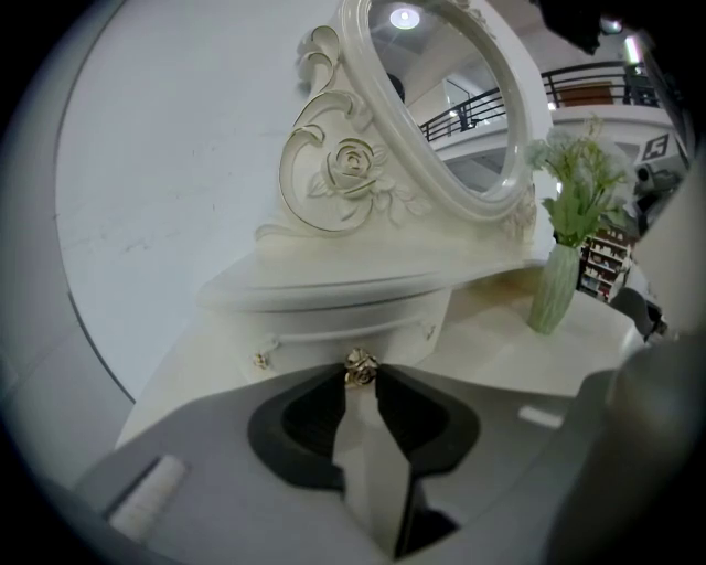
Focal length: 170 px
Is the distance from the camera to pixel 348,147 greater than the distance to pixel 446,193?
Answer: No
Would pixel 459,208 be farther from the viewpoint than pixel 308,206?
Answer: Yes
Tell me the distance between pixel 459,208 and pixel 396,177. (Unit: inches) Roughly is fine. Don't use digits.
Answer: Five inches
Tell me how far into the scene pixel 396,188 sits, measured from the camera. (Unit: inches) Roughly is fine. Don't use digits.
Answer: Eight inches
Pixel 425,216: less than 15 inches from camera?
Answer: Yes
Let me check the distance from pixel 348,147 to pixel 425,216. (Unit: inches) Roughly is fine. Don't use digits.
Answer: Six inches
what depth is pixel 396,177 at
(Unit: inches) Roughly is fine. Don't use digits.
Answer: Eight inches
what is distance between pixel 308,206 and pixel 396,188
(Unit: inches) Roughly is fine. Don't use digits.
Answer: Five inches
